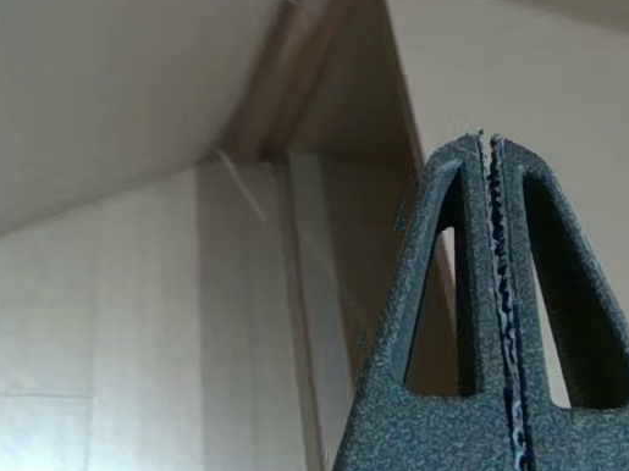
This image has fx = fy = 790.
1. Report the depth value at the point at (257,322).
Roughly 102.2 cm from the viewpoint.
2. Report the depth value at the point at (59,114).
Roughly 86.2 cm from the viewpoint.
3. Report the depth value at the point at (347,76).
Roughly 97.7 cm from the viewpoint.
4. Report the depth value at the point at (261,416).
Roughly 96.6 cm from the viewpoint.
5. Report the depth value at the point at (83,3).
Roughly 74.6 cm from the viewpoint.
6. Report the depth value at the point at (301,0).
Roughly 90.4 cm from the viewpoint.
